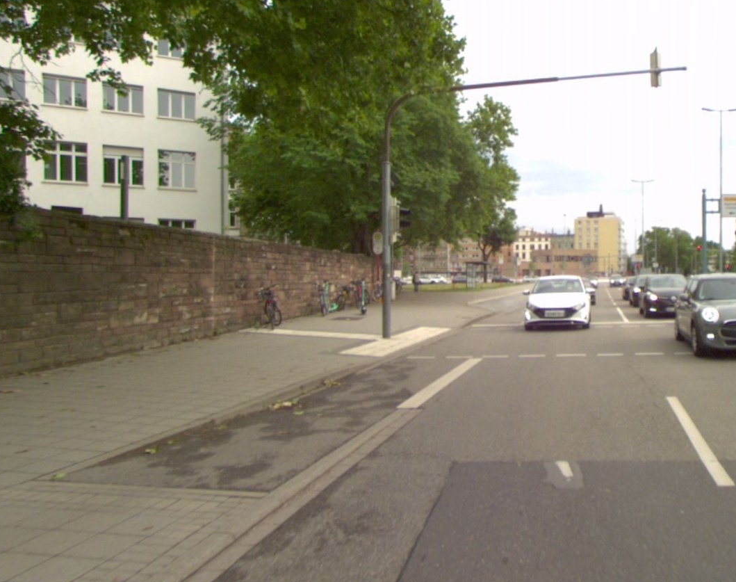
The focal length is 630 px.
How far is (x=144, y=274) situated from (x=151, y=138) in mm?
25113

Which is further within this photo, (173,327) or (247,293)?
(247,293)

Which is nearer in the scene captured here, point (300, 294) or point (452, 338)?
point (452, 338)

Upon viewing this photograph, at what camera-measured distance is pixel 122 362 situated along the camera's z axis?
12.1 m

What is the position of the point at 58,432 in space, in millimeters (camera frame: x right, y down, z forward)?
(-2906, 1418, 7443)

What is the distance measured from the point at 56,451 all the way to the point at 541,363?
744 centimetres

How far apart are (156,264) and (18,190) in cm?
367

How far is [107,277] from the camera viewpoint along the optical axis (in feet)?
38.8

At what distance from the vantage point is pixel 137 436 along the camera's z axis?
7183 mm

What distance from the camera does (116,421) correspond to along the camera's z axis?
7.82 meters

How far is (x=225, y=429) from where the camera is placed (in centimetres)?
745

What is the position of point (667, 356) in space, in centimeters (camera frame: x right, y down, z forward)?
(567, 125, 1094)

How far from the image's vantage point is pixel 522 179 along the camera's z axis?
4375 centimetres

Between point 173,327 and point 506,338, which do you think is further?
point 506,338

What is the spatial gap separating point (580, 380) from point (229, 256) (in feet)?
31.4

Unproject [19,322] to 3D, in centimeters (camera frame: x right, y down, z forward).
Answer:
(-442, 41, 1009)

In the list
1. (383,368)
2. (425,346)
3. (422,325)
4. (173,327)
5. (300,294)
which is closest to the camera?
(383,368)

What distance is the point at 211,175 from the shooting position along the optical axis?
3612 cm

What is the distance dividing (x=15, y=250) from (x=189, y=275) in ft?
14.8

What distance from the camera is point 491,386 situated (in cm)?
910

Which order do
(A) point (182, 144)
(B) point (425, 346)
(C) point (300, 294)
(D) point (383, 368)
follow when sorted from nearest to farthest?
(D) point (383, 368) < (B) point (425, 346) < (C) point (300, 294) < (A) point (182, 144)

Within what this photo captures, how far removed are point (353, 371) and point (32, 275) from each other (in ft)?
15.2

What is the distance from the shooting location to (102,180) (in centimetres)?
3492
